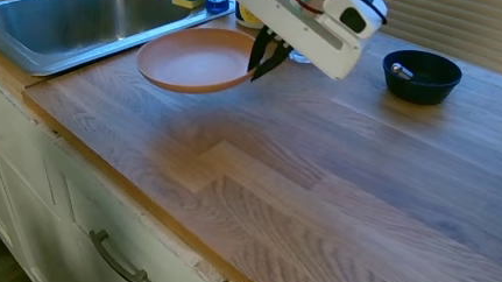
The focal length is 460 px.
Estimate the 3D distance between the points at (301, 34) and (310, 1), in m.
0.063
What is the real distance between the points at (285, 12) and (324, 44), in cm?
6.2
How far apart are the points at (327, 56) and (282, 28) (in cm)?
6.7
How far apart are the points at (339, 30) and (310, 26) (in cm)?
4.1
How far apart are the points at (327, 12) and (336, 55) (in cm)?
6.6
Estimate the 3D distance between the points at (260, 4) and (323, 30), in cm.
8.6
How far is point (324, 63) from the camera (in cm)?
57.7
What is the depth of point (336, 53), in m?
0.561
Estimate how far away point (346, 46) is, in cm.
54.9
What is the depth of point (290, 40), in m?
0.586
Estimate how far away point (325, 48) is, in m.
0.565
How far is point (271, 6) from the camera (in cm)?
57.5
